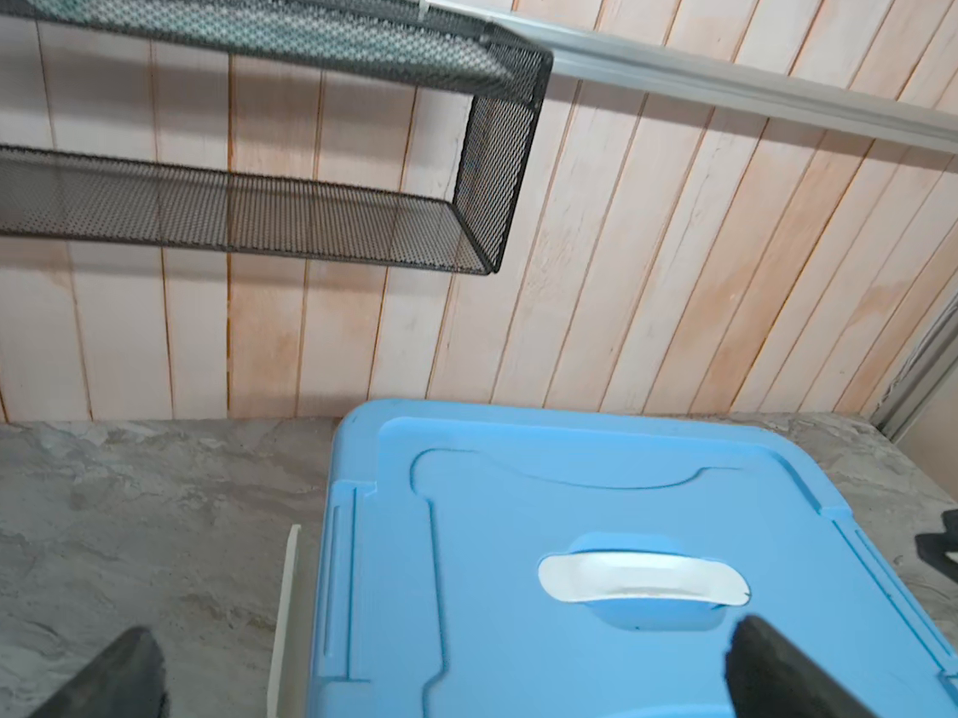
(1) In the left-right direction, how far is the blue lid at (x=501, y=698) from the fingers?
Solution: Right by 27mm
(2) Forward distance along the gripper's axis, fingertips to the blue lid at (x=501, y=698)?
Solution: 88mm
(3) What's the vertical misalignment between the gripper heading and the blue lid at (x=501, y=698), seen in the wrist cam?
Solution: Down by 152mm
